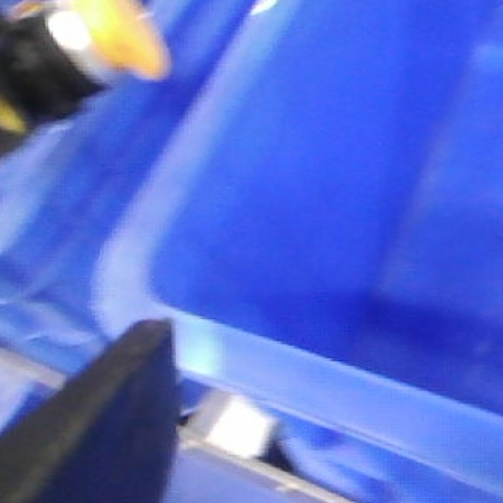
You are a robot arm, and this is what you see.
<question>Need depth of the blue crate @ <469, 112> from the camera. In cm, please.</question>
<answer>approximately 43.8cm</answer>
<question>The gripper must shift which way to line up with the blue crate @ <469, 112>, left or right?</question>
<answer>right</answer>
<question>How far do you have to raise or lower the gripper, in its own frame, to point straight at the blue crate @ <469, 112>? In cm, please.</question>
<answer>5.9cm down</answer>
